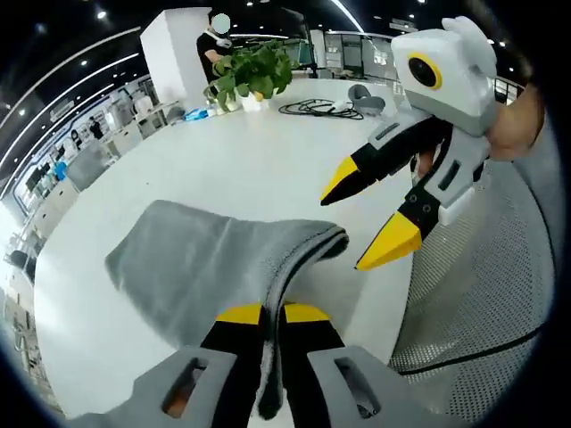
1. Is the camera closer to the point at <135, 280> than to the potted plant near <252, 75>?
yes
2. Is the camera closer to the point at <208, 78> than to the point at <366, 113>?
no
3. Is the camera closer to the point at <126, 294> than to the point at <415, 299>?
no
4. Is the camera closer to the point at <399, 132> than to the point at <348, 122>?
yes
